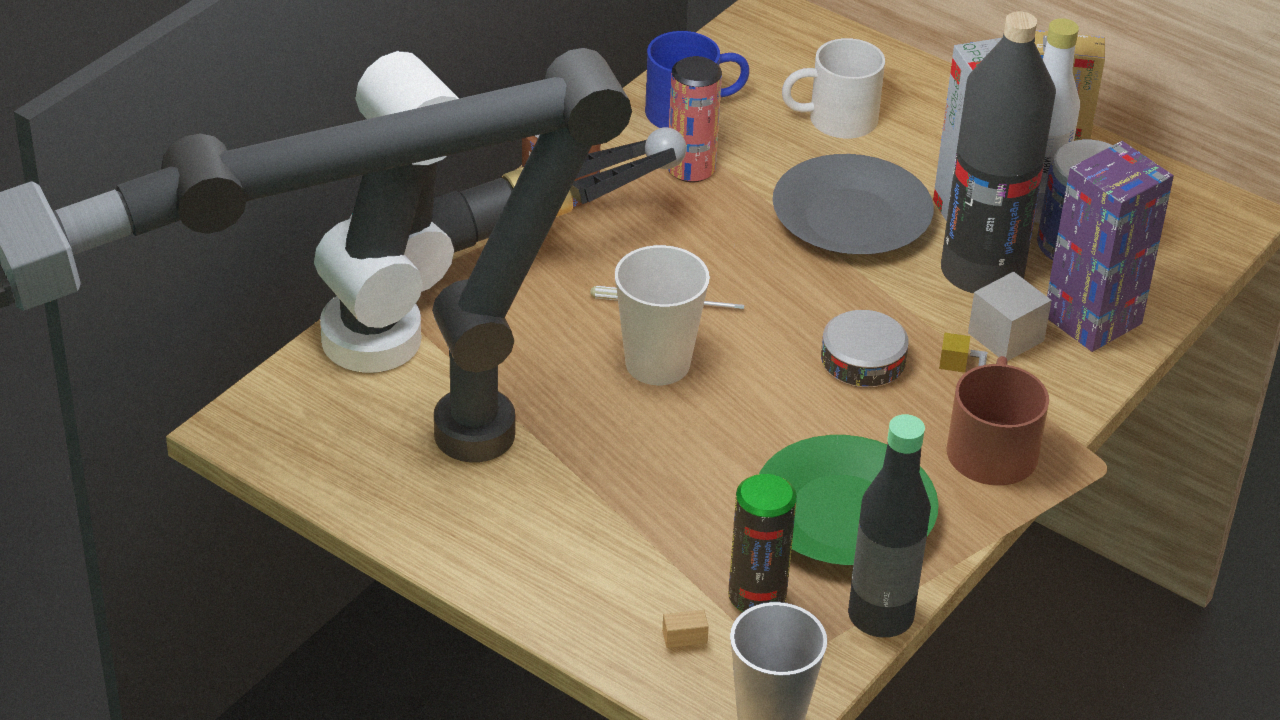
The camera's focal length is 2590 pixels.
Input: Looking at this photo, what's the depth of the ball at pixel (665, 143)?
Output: 2.65 metres
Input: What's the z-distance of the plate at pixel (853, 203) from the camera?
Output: 2.78 metres
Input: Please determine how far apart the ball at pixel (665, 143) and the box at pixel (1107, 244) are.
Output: 0.46 metres
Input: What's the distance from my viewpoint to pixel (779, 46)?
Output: 3.00 metres
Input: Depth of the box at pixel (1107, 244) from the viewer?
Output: 2.53 metres
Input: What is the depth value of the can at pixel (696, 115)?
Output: 2.74 metres
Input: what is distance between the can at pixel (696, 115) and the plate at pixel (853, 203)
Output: 0.20 metres
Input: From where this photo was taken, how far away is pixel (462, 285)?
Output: 2.40 metres
